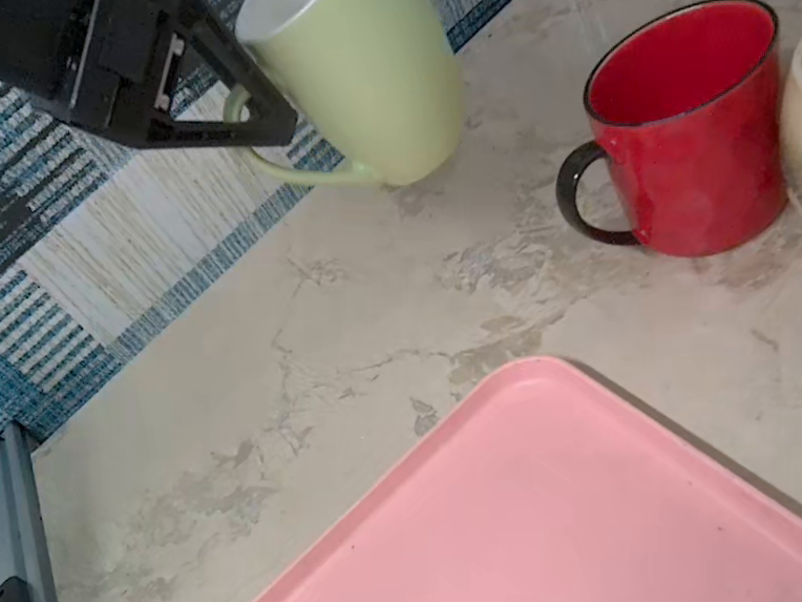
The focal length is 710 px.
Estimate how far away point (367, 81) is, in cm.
32.1
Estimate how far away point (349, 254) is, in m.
0.557
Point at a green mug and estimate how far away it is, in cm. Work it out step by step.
Position in the image: (349, 40)
Opposite edges: (252, 54), (446, 33)
Span in pixels = sqrt((446 - 252)**2 + (54 - 33)**2) = 195 px
Physical span ~ 9.1 cm
Distance = focal length * physical span / span in pixels = 710 * 9.1 / 195 = 33.1 cm
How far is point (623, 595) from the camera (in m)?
0.289
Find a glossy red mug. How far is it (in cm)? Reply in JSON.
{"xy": [683, 126], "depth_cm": 31.6}
